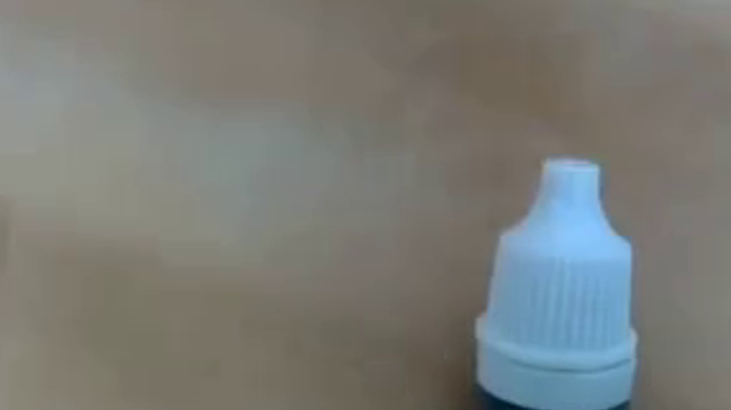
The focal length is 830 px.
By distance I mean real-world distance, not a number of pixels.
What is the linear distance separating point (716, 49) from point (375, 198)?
0.136 ft

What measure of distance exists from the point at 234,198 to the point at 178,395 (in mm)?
26

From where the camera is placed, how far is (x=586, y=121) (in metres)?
0.093

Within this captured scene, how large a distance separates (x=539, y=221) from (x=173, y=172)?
0.042 metres

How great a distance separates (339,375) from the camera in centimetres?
10.1

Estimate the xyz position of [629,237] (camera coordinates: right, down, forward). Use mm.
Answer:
(31, 4, 94)

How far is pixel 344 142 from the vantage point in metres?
0.096

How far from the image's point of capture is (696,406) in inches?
3.79

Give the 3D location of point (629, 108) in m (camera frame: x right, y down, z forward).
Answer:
(0.030, -0.011, 0.092)

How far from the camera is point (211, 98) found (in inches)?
3.83

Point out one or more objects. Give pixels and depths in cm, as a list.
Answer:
- white cap (557, 275): 8.6 cm
- small food coloring bottle (555, 377): 8.6 cm

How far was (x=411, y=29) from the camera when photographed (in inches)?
3.68

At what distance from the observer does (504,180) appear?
0.095 m

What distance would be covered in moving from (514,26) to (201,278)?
46mm

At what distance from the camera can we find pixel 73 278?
0.336 feet
